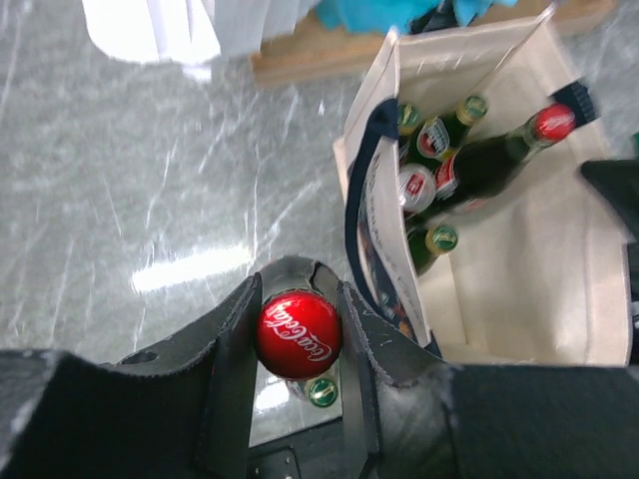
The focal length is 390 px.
[request] Estimate how far from the lens the spot at pixel (540,38) is.
[reply] 0.332 m
[request] Estimate how far from the lens the spot at pixel (307,313) is.
[reply] 0.111 m
[request] Estimate how far from the lens the spot at pixel (416,190) is.
[reply] 0.427 m
